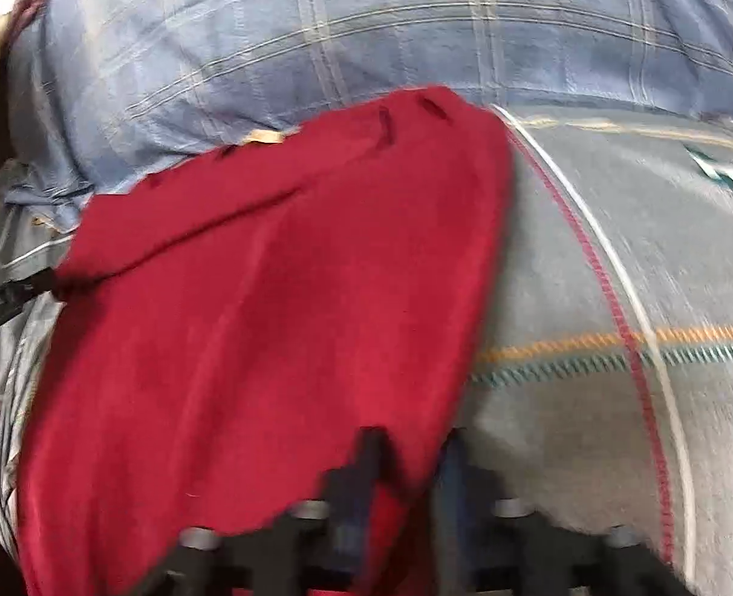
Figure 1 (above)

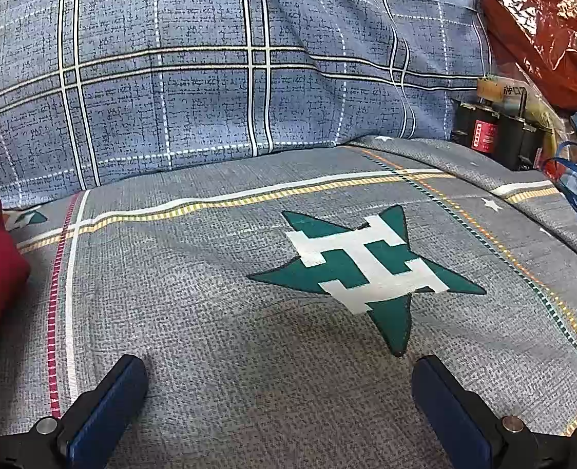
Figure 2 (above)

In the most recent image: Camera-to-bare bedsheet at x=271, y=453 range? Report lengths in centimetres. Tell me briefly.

8.4 cm.

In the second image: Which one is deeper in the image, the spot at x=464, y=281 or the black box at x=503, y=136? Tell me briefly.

The black box at x=503, y=136.

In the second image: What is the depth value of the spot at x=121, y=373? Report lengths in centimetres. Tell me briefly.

Close to 8.6 cm.

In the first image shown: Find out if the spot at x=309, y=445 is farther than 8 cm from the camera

yes

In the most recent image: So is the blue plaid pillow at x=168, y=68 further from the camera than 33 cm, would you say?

no

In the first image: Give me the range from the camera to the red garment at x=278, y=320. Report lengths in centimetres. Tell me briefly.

About 16.4 cm.

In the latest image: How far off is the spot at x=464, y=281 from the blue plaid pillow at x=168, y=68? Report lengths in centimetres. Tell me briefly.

Just about 24.9 cm.

